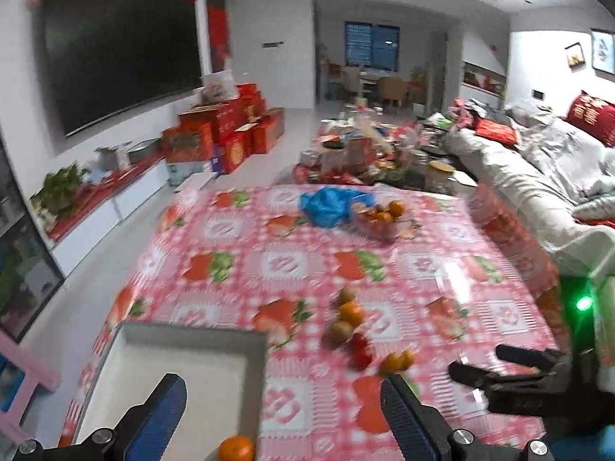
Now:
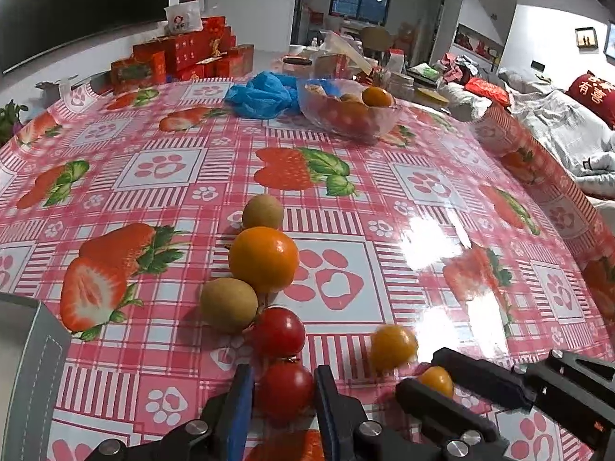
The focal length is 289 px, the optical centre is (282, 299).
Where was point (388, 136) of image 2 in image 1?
[404, 233]
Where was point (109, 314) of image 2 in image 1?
[287, 339]
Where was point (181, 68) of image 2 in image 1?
[224, 137]
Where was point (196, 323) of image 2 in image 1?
[327, 340]
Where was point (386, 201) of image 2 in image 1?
[401, 280]
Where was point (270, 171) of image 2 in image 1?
[343, 269]
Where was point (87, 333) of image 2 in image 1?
[277, 346]
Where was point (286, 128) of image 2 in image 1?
[344, 234]
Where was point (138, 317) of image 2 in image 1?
[300, 339]
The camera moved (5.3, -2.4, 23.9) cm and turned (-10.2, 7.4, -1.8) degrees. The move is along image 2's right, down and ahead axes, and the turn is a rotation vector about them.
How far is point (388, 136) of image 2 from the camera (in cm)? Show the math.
Same point in image 1: (404, 233)
Lens distortion: too large to triangulate
Estimated depth ≈ 30.4 cm
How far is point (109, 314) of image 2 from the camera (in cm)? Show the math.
Same point in image 1: (287, 339)
Lens distortion: too large to triangulate
Estimated depth ≈ 14.1 cm
